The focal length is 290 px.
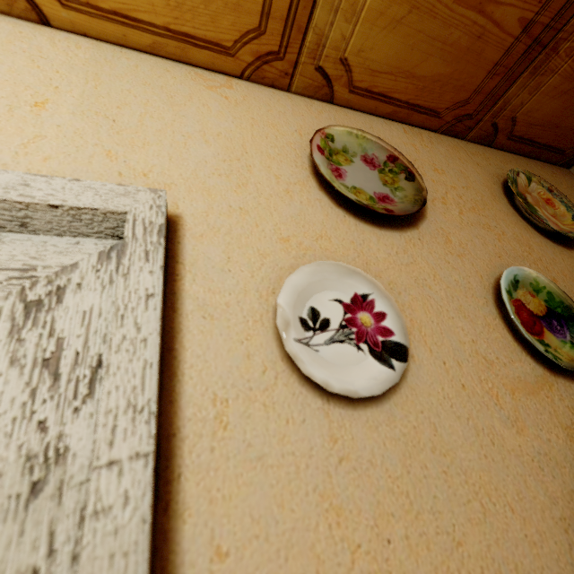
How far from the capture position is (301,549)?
1.21 feet

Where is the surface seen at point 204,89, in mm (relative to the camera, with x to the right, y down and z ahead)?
(-241, -574, 833)

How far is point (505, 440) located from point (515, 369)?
18cm

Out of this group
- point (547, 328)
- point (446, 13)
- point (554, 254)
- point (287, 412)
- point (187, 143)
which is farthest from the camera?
point (554, 254)

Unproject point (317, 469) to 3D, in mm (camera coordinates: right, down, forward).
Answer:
(44, 267, 420)

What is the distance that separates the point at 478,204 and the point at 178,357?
109cm

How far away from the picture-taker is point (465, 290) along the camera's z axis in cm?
74

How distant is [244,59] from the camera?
884 mm

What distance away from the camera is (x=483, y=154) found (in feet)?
4.16

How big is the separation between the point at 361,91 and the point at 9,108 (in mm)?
998

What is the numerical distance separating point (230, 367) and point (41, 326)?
27 centimetres

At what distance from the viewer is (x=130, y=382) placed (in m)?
0.35

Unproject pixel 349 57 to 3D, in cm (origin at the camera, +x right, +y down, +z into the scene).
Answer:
(20, -74, 93)

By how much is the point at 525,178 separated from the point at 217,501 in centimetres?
153

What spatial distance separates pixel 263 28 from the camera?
2.71 feet

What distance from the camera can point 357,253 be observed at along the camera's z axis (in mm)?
684

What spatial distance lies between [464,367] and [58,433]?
701mm

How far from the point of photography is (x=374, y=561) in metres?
0.39

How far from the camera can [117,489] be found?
0.30 meters

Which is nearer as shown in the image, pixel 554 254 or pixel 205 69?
pixel 205 69

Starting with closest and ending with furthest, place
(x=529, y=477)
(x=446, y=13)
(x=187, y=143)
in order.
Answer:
(x=529, y=477), (x=187, y=143), (x=446, y=13)

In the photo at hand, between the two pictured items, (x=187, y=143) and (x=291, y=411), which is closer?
(x=291, y=411)

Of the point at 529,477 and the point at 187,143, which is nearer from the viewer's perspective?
the point at 529,477
